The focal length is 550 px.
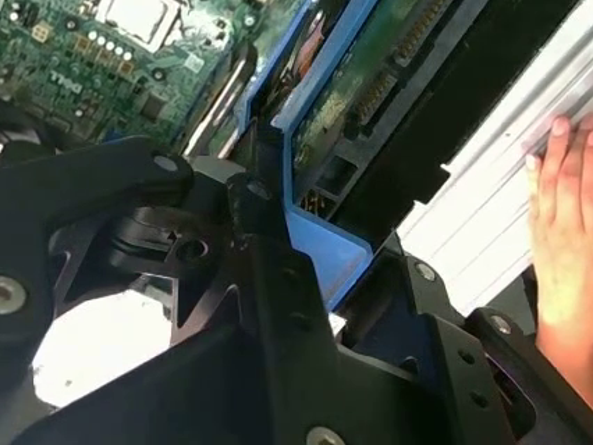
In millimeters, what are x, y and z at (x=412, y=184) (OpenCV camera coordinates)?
(27, -9, 130)

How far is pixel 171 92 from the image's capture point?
44.6cm

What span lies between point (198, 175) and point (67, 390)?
2.143 feet

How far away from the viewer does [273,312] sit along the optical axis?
84 mm

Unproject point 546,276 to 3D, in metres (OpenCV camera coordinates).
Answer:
(0.241, 0.051, 0.541)

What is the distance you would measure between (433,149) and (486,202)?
439 millimetres

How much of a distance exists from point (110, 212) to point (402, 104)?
66mm

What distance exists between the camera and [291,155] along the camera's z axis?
0.147m

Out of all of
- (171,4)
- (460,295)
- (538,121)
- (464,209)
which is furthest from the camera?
(460,295)

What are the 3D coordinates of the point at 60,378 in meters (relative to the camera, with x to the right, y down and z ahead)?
(-0.289, 0.192, 0.668)

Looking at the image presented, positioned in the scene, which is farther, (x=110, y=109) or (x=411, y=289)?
(x=110, y=109)

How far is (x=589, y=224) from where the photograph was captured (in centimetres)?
47.9

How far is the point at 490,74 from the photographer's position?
0.117m

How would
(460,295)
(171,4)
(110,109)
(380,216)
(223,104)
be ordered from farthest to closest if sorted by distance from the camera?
1. (460,295)
2. (110,109)
3. (171,4)
4. (223,104)
5. (380,216)

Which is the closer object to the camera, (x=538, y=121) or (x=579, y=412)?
(x=579, y=412)

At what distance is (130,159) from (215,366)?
0.047m

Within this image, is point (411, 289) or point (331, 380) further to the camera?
point (411, 289)

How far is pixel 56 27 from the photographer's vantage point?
41.3 centimetres

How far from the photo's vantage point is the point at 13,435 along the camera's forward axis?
65mm

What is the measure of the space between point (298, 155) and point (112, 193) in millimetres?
61

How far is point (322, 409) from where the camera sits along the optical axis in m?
0.072

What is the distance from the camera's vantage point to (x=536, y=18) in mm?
110
